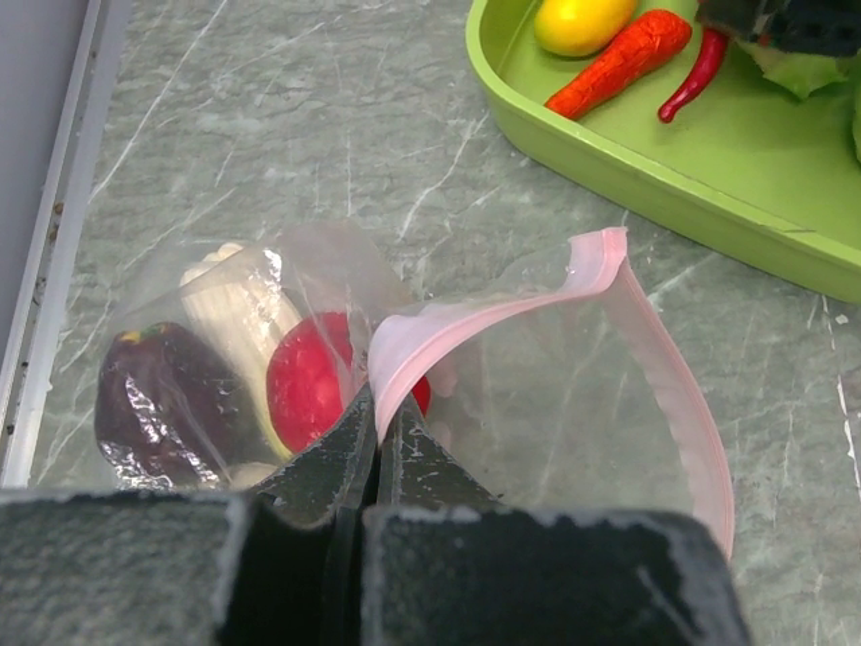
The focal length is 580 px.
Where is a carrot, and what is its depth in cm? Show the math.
Pixel: (651, 41)
Opposite edges: (605, 48), (631, 83)
Span in the image = √((631 − 605)² + (83 − 48)²) = 44 px
Actual span ≈ 2.9 cm
Depth = focal length × actual span ÷ span in the image = 580 × 2.9 ÷ 44 = 38.2 cm
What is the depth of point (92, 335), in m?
0.386
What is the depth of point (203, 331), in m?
0.347
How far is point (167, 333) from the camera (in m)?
0.329
